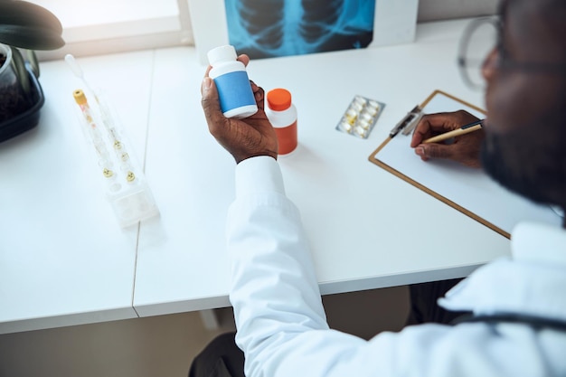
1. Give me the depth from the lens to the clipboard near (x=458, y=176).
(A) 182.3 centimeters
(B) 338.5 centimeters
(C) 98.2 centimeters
C
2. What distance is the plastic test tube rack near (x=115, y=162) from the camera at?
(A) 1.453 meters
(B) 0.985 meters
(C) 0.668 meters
B
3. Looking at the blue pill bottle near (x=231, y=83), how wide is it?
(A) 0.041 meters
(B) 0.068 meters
A
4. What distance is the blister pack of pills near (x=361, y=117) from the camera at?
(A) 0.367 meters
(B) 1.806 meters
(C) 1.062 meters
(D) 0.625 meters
C
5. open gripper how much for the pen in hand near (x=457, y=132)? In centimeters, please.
0.9 centimeters
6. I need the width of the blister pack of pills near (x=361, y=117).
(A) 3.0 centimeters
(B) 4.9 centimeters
B
